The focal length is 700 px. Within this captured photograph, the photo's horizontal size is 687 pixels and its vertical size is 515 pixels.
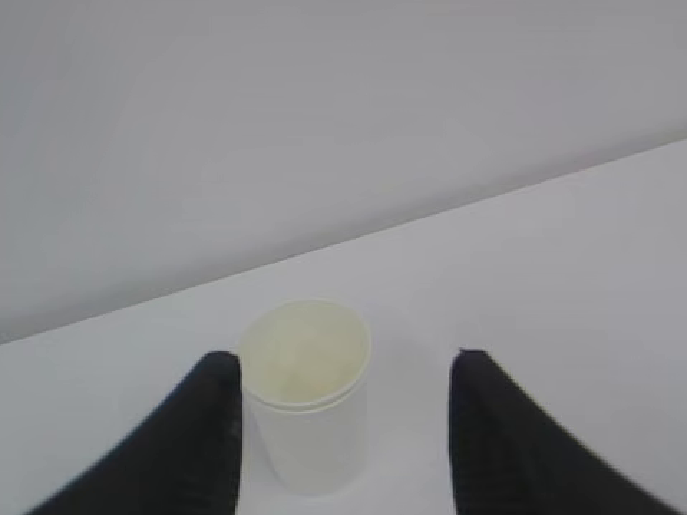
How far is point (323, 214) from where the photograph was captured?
56.2 centimetres

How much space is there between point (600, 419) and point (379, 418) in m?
0.12

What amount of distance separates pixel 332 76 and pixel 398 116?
0.07 m

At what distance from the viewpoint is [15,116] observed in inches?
16.57

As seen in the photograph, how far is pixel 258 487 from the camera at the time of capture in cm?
39.5

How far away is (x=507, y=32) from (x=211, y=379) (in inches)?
18.28

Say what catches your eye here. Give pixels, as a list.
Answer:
- paper cup (304, 392)

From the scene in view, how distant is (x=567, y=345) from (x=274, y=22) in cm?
27.7

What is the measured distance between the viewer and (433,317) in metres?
0.49

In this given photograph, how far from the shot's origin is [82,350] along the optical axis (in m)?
0.49

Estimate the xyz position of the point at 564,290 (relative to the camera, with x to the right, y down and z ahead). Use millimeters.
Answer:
(154, 23, 497)

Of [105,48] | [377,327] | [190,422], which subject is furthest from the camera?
[377,327]

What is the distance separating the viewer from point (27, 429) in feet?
1.45

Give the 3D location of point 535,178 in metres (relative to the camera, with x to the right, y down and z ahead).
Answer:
(0.170, -0.070, 0.625)

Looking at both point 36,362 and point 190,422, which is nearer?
point 190,422

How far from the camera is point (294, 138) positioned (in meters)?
0.51

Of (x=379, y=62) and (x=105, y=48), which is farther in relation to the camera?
(x=379, y=62)

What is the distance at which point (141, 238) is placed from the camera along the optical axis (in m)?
0.52
